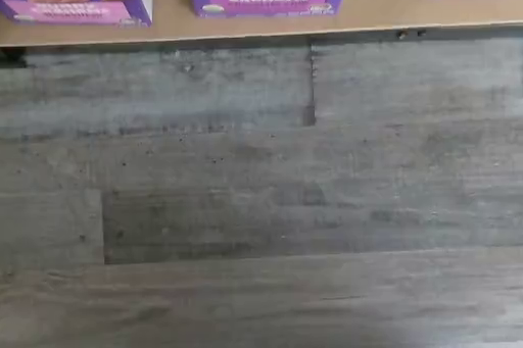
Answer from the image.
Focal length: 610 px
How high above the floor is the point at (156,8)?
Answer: 7.0cm.
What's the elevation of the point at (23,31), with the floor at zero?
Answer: 7.4cm.
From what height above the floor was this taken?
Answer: 68.1cm.
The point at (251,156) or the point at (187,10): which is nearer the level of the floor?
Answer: The point at (251,156).
